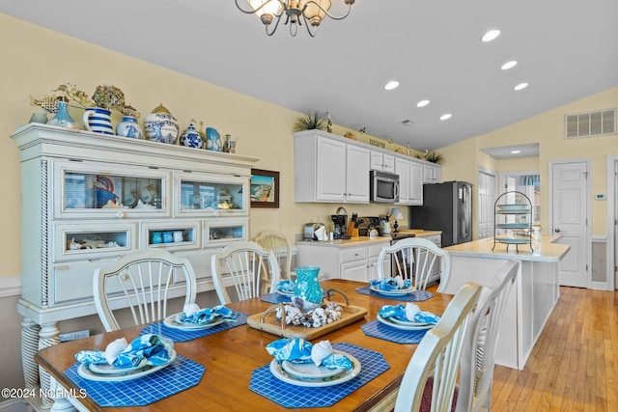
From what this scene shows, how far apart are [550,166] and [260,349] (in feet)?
21.5

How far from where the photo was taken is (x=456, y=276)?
10.4 feet

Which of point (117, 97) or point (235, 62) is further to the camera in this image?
point (235, 62)

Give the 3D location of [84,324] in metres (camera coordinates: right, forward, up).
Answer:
(-1.43, 2.27, -0.75)

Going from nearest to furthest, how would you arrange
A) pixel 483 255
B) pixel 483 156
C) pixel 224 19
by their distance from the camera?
pixel 224 19 < pixel 483 255 < pixel 483 156

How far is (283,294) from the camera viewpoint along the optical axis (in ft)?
6.34

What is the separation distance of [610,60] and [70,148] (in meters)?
6.00

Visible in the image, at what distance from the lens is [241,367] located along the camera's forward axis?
3.59 feet

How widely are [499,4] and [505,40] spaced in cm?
73

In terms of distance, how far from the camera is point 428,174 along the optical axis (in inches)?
260

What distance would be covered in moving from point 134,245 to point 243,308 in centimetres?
96

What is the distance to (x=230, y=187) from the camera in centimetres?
291

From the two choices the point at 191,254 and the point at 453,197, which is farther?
the point at 453,197

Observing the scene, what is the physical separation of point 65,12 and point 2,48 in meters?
0.41

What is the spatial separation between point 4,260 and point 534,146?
742cm

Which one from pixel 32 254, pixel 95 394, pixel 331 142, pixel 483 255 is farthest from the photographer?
pixel 331 142

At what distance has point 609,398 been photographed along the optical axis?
2.41m

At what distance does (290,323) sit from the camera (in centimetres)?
140

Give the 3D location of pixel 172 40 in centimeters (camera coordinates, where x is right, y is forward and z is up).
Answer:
(-98, 256, 119)

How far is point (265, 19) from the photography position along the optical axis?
173 cm

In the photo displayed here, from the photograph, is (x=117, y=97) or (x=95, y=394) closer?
(x=95, y=394)

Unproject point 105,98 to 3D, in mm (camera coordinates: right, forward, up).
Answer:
(-1294, 2275, 682)

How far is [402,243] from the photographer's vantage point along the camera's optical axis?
96.1 inches
